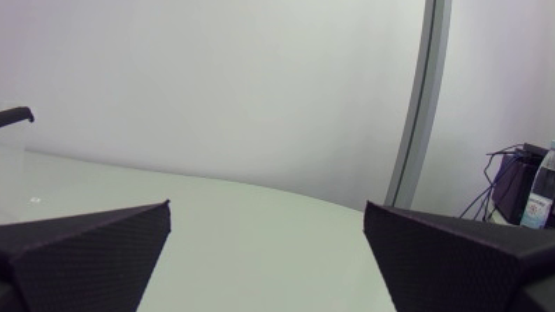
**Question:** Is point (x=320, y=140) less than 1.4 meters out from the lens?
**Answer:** yes

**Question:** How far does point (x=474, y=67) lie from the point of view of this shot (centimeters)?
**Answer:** Roughly 104.0 centimeters from the viewpoint.

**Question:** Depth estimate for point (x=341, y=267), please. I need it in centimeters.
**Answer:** Roughly 49.4 centimeters from the viewpoint.

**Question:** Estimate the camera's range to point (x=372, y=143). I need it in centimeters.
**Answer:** Estimated at 95.3 centimeters.

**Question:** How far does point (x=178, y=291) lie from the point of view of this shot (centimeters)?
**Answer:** It's roughly 35.7 centimeters from the lens.

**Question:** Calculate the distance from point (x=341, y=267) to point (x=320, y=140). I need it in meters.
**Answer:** ~0.462 meters

